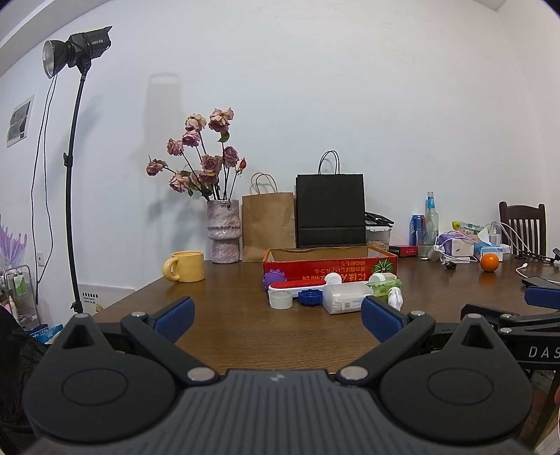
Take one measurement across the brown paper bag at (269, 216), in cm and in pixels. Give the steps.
Real size ≈ 20.9 cm
Opposite edges: (241, 217), (294, 216)
Size in pixels = √((294 − 241)² + (217 − 216)²) = 53 px
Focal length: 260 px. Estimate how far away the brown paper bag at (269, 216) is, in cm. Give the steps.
Distance = focal length × real size / size in pixels = 260 × 20.9 / 53 = 102.5 cm
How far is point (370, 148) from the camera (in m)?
1.030
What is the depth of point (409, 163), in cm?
102.6
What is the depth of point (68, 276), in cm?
112.4
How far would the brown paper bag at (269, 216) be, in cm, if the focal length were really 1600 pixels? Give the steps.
Distance = focal length × real size / size in pixels = 1600 × 20.9 / 53 = 630.9 cm
